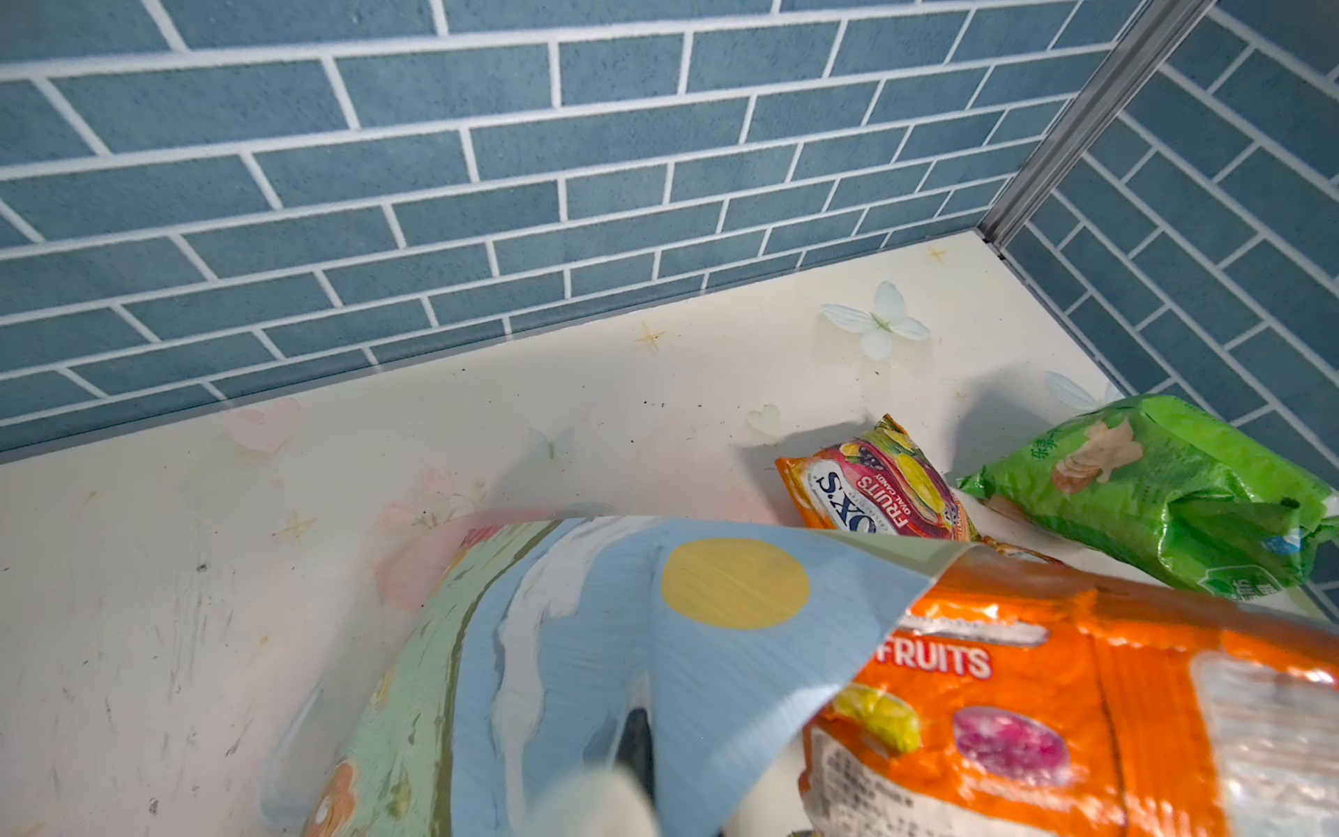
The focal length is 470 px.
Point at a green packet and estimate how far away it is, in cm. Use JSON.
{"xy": [1146, 480], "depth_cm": 31.9}
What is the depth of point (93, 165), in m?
0.257
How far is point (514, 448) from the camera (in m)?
0.399
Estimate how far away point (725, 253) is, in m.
0.496
